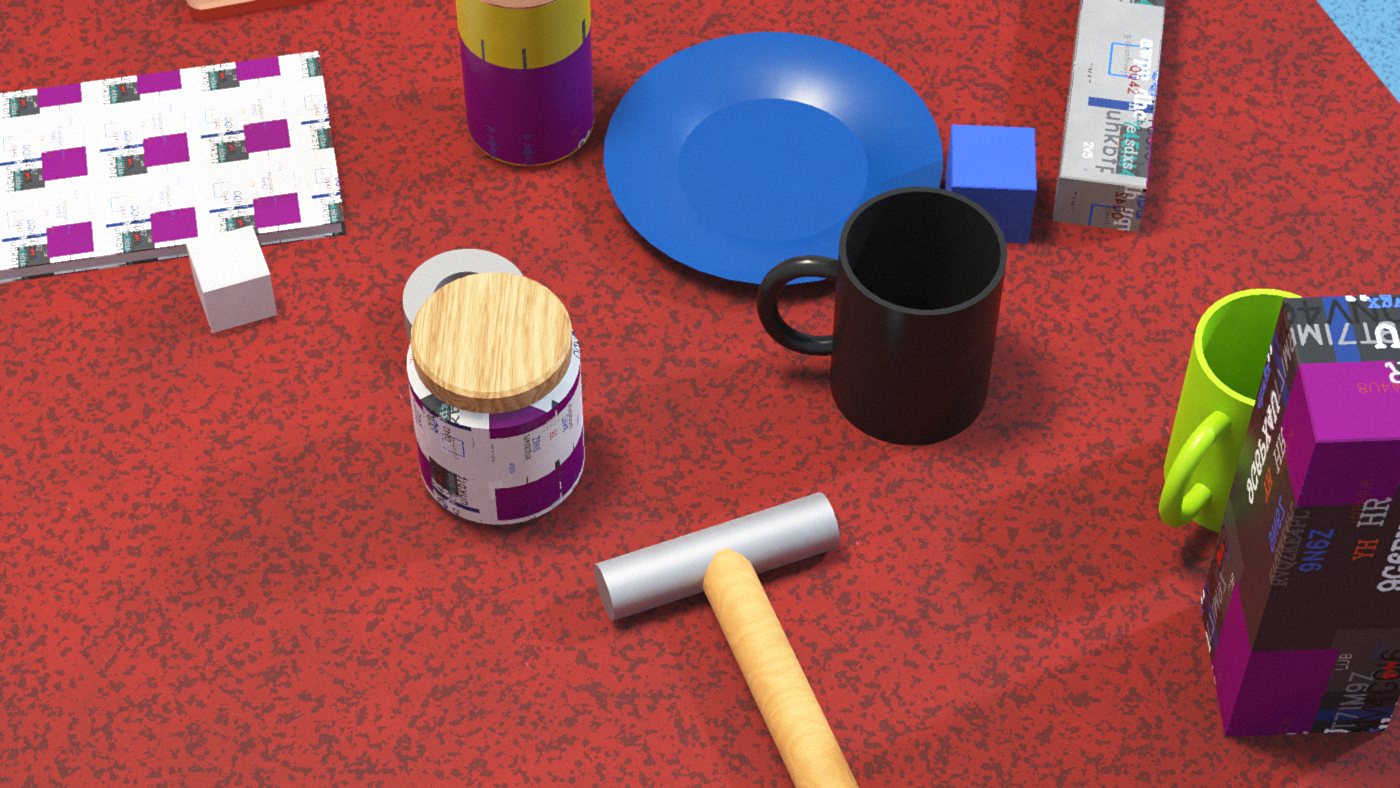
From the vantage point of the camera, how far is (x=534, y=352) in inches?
47.95

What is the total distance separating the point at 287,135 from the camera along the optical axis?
141.7 cm

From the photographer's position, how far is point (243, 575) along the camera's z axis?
1.266m

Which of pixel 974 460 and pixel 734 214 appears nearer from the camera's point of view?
pixel 974 460

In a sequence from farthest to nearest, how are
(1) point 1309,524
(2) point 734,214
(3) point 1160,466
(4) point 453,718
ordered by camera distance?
1. (2) point 734,214
2. (3) point 1160,466
3. (4) point 453,718
4. (1) point 1309,524

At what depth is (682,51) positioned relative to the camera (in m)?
1.448

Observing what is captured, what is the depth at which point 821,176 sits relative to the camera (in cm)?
141.0

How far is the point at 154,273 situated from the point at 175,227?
0.026 m

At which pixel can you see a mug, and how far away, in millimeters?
(896, 347), 1256 millimeters

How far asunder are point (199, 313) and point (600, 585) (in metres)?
0.262

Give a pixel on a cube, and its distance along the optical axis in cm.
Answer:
(996, 174), 136.2 cm

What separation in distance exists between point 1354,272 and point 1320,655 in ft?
0.923

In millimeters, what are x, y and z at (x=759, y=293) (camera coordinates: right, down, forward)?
(28, -47, 1289)

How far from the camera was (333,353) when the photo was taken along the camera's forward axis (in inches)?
52.93

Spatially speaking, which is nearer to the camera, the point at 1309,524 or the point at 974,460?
the point at 1309,524

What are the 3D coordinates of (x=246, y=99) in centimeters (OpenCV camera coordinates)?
(-23.5, -15.3, 143.2)

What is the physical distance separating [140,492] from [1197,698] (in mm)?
496

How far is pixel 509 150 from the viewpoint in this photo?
1.405m

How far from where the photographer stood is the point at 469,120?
55.69 inches
